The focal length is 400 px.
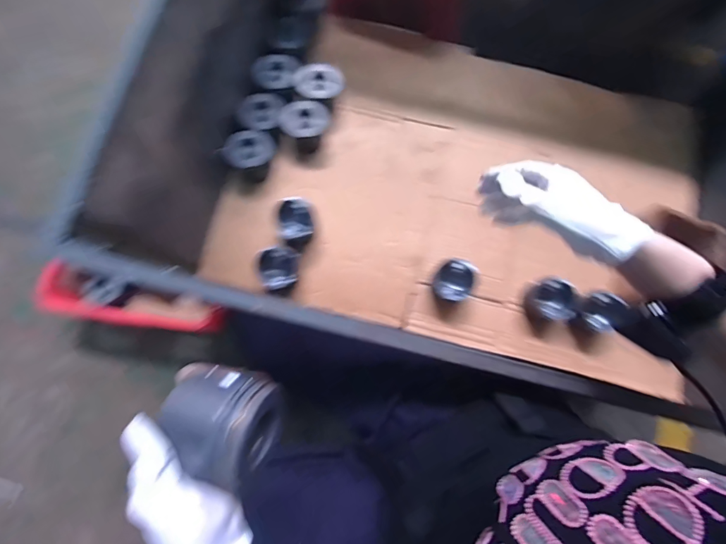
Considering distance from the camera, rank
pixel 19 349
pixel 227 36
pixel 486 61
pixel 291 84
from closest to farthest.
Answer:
pixel 227 36
pixel 291 84
pixel 486 61
pixel 19 349

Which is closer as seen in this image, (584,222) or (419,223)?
(584,222)

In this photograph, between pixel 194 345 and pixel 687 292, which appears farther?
pixel 194 345

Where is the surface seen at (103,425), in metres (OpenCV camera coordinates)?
(-0.717, 0.423, 1.101)

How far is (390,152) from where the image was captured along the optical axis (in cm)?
91.7

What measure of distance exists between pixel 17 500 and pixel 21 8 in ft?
5.036

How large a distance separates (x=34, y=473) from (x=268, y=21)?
1261 mm

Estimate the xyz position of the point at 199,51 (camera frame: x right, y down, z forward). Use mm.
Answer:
(-273, -368, 664)

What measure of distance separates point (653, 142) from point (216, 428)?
109.5 centimetres

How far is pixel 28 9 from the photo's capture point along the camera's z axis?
1352 mm

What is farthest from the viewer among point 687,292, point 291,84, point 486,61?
point 486,61

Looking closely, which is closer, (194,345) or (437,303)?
(437,303)

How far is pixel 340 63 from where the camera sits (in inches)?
38.79

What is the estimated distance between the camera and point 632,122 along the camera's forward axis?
942 millimetres

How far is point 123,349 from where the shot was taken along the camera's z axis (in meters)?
1.076

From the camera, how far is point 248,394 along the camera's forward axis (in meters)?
0.342

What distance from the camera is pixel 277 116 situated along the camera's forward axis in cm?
84.3

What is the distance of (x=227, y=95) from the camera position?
2.560 ft

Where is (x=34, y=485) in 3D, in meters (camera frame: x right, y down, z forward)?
(-0.853, 0.553, 1.035)

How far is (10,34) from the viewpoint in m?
1.337

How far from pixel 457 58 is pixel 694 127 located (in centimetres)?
54.5

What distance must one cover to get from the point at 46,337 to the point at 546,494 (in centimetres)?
128.2

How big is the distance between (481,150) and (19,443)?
139.1cm
